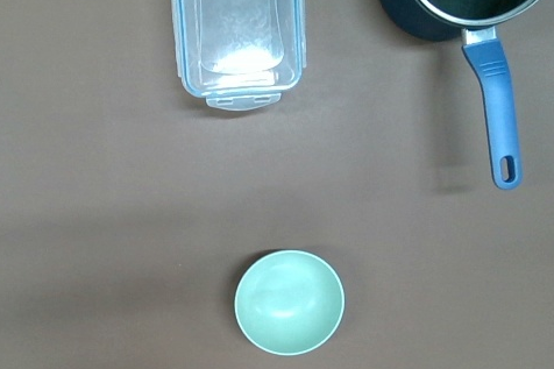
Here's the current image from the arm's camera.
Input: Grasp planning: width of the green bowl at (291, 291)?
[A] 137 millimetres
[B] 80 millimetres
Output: [A] 137 millimetres
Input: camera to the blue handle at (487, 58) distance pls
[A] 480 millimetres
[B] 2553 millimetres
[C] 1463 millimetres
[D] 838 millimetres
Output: [A] 480 millimetres
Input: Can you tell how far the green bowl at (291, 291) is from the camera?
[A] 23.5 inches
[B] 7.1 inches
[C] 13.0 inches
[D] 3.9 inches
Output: [A] 23.5 inches
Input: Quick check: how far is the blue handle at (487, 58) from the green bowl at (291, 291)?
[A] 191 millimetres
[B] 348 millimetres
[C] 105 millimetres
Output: [B] 348 millimetres
